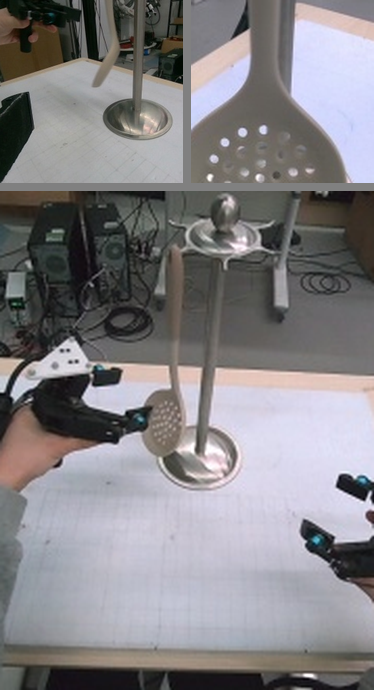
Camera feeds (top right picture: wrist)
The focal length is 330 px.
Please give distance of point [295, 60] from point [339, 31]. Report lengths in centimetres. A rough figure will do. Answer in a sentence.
Between point [295, 60] and point [339, 31], the distance is 12 centimetres.
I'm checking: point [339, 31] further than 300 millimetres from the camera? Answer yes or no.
Yes.
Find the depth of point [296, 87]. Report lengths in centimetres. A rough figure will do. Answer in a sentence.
Point [296, 87] appears at a camera distance of 46 centimetres.
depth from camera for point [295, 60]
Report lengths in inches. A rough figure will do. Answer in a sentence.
In camera coordinates, point [295, 60] has a depth of 20 inches.
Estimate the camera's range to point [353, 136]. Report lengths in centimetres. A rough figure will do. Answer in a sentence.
The depth of point [353, 136] is 39 centimetres.
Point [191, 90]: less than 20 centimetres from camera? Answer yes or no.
No.
